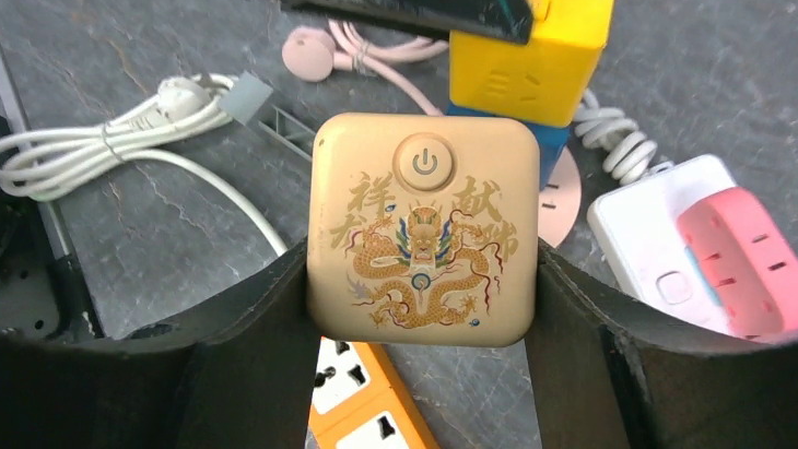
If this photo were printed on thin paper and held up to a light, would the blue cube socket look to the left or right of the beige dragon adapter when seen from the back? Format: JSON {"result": "left"}
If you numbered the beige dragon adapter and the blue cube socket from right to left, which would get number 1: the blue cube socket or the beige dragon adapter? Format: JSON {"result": "the blue cube socket"}
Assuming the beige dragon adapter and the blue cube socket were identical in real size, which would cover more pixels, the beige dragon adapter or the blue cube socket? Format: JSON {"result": "the beige dragon adapter"}
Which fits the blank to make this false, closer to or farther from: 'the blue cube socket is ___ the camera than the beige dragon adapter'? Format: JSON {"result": "closer to"}
